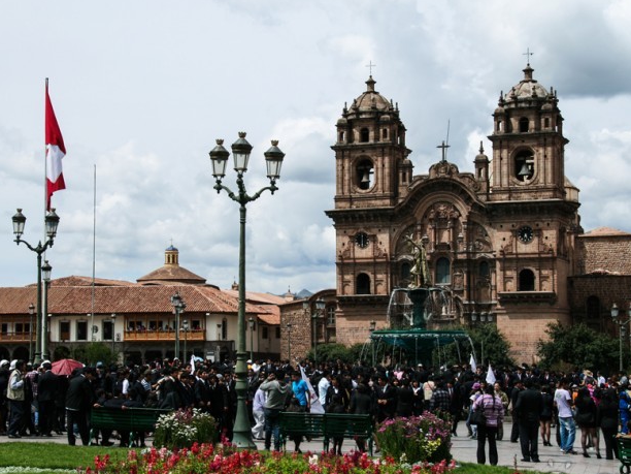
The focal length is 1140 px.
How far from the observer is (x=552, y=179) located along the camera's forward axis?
2783 inches

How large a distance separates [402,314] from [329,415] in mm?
55239

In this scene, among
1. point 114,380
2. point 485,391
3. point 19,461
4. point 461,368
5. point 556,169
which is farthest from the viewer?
point 556,169

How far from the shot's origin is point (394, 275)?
74249mm

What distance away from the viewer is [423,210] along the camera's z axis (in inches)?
2926

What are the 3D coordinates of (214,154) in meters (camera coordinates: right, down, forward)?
(-1.68, -1.38, 19.08)

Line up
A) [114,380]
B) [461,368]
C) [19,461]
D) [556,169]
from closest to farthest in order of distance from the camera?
[19,461], [114,380], [461,368], [556,169]

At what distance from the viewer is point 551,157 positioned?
231 feet

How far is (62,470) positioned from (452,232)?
59.1 metres

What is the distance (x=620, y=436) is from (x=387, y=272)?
58208 mm

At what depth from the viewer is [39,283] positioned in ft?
86.5

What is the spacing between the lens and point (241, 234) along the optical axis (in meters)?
18.0

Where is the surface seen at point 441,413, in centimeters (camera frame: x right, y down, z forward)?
(213, 297, 1928)

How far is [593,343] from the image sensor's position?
67.1 metres

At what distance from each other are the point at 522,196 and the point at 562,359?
35.0 feet

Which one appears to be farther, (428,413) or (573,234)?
(573,234)

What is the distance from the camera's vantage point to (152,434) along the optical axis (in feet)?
61.9

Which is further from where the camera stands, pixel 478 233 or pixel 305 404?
pixel 478 233

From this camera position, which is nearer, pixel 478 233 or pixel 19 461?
pixel 19 461

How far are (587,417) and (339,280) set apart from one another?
54.4 m

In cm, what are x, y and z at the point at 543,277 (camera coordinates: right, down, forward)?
(1405, 247, 7032)

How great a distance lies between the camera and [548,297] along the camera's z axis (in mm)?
69876

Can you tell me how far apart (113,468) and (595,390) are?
14.4m
